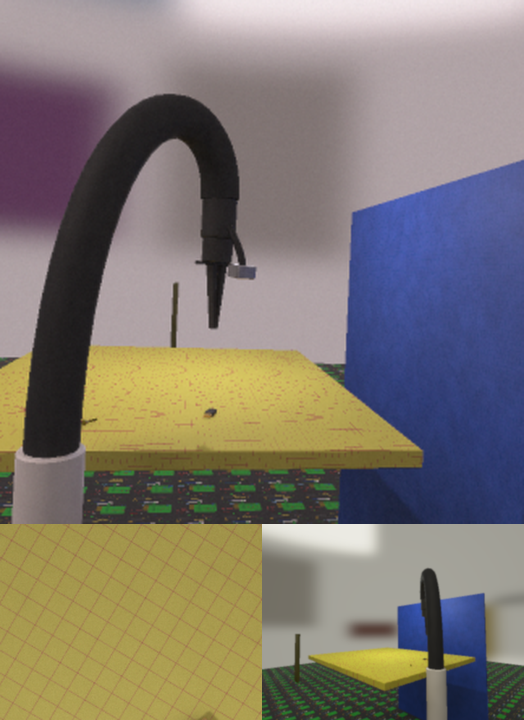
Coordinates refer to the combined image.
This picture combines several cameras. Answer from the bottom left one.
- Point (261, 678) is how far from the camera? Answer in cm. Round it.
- It's 25cm away.
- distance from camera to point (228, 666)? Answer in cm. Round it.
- Depth: 26cm.
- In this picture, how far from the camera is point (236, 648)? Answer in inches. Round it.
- 10in or so.
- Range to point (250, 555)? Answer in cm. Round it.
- That's 25cm.
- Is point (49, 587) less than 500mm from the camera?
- Yes
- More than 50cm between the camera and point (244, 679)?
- No
